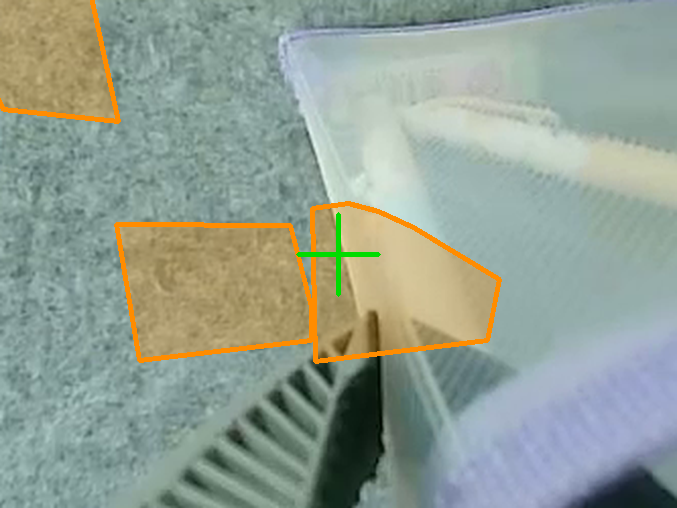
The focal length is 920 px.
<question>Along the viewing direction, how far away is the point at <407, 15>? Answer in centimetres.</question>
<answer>27.8</answer>
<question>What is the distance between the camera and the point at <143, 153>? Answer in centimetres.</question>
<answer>27.7</answer>
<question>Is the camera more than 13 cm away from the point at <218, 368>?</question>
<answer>Yes.</answer>
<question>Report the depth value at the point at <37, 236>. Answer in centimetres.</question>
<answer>27.7</answer>
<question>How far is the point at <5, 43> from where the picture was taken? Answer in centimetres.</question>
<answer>28.0</answer>
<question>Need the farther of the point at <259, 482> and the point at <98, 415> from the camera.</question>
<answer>point at <98, 415></answer>
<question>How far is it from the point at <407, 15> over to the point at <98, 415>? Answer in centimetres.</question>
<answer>14.7</answer>
